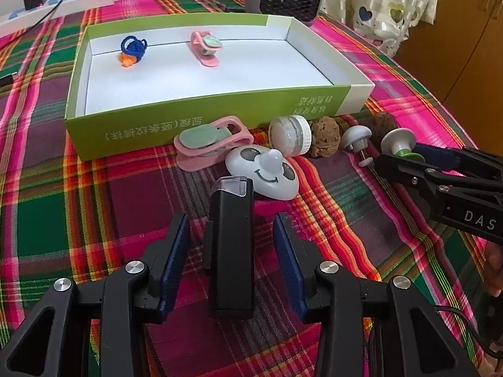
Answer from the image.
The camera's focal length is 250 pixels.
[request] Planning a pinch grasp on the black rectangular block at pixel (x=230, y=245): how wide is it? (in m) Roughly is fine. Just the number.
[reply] 0.02
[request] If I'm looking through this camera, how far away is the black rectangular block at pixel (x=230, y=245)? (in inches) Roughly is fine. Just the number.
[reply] 4
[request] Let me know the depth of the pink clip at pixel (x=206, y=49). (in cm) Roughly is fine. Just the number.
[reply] 21
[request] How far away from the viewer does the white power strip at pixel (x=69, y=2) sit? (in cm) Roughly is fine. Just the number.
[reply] 29
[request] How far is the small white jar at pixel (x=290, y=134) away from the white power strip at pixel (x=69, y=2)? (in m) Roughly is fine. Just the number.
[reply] 0.41
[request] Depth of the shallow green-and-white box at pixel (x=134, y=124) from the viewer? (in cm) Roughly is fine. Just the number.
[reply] 13
